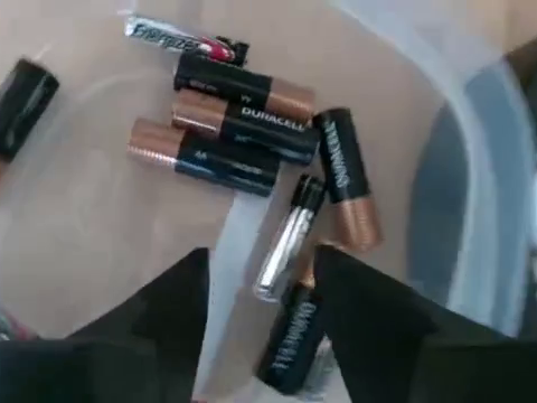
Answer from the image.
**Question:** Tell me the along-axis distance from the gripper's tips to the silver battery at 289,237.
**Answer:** 1.5 centimeters

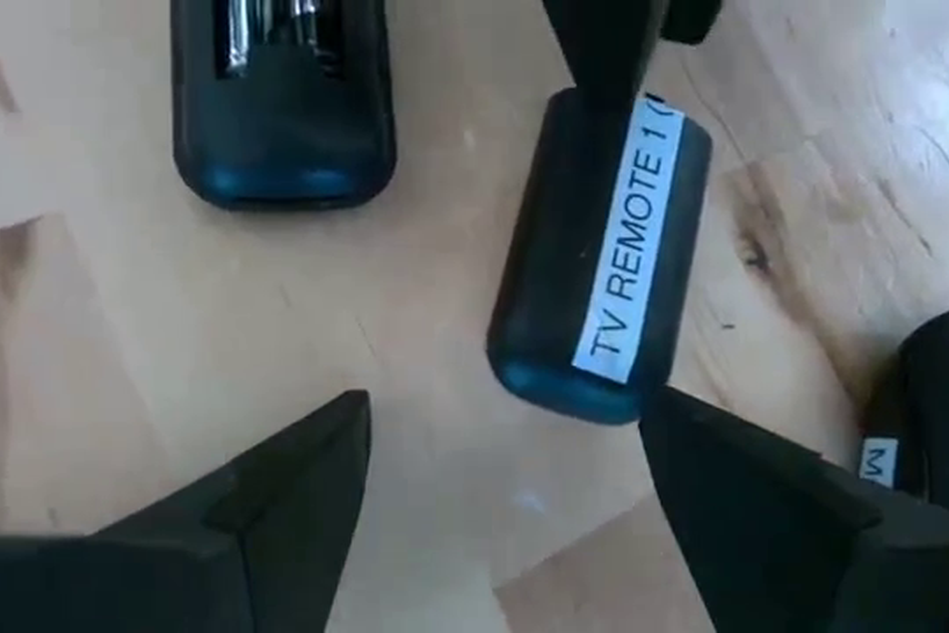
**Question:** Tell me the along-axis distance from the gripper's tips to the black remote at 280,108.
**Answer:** 1.6 centimeters

